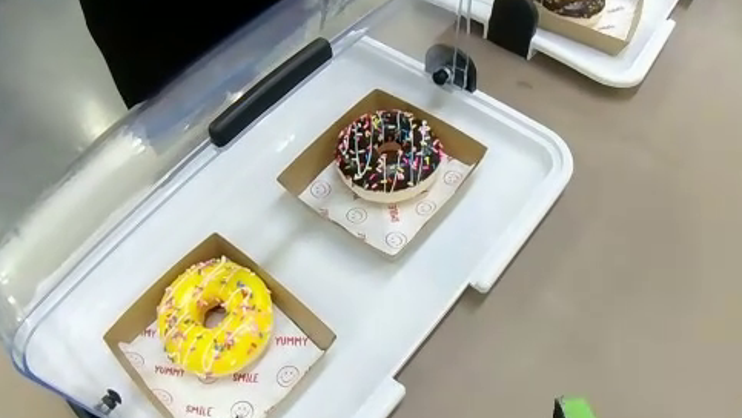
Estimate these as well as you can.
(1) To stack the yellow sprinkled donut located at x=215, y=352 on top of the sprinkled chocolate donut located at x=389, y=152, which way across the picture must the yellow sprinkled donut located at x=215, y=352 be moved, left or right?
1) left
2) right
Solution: 2) right
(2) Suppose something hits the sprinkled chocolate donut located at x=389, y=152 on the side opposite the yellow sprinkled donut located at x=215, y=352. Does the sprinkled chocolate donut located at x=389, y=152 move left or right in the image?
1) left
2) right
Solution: 1) left
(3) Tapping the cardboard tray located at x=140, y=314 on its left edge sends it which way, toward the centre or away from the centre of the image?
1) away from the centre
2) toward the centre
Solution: 2) toward the centre
